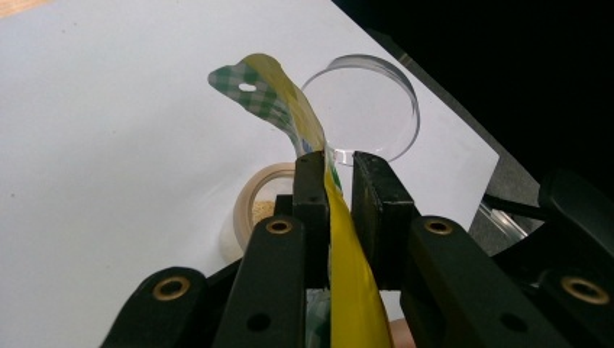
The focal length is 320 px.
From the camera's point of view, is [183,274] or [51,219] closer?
[183,274]

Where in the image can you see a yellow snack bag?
(290,109)

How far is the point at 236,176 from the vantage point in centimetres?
31.2

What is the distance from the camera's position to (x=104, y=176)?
0.268m

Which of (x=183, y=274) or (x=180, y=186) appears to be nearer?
(x=183, y=274)

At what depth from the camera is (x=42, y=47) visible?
0.290 metres

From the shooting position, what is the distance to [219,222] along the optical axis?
289 millimetres

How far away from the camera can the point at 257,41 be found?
0.387 m

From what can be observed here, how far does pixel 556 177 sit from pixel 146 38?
1.680 feet

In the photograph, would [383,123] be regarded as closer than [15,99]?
Yes

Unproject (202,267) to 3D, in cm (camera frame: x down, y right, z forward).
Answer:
(8.0, -9.0, 26.9)

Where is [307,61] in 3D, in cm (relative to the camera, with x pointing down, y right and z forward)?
(-14.5, 0.1, 40.5)

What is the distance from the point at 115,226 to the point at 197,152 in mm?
96

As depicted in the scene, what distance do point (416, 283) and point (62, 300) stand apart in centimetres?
26.2

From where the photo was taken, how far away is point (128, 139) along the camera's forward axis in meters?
0.286

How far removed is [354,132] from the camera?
0.217 meters

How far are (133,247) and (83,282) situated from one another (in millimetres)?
40

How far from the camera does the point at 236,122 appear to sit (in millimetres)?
334
